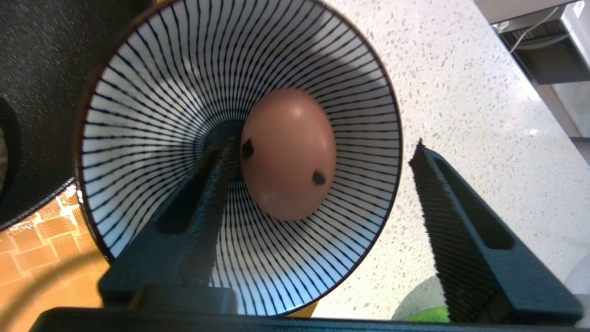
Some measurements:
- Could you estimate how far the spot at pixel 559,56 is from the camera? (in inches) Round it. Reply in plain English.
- Somewhere near 53 inches.
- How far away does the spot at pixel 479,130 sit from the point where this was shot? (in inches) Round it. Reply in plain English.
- 9 inches from the camera.
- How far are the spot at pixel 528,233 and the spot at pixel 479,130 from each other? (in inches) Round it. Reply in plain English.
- They're about 6 inches apart.
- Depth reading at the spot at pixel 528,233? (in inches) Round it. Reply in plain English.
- Somewhere near 12 inches.
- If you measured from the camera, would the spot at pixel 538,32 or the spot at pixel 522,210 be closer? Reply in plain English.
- The spot at pixel 522,210 is nearer the lens.
